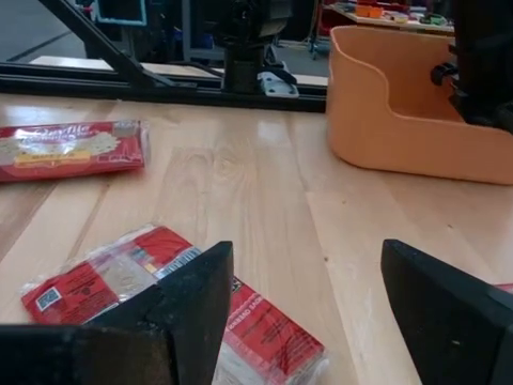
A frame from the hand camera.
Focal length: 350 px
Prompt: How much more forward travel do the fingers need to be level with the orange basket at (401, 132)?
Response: 26.7 centimeters along the approach axis.

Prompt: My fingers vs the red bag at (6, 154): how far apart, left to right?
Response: Should be 25.2 centimeters left.

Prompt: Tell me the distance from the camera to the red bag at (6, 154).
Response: I'd say 31.0 centimeters.

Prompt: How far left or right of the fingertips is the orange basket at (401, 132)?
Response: Looks like 12.3 centimeters right.

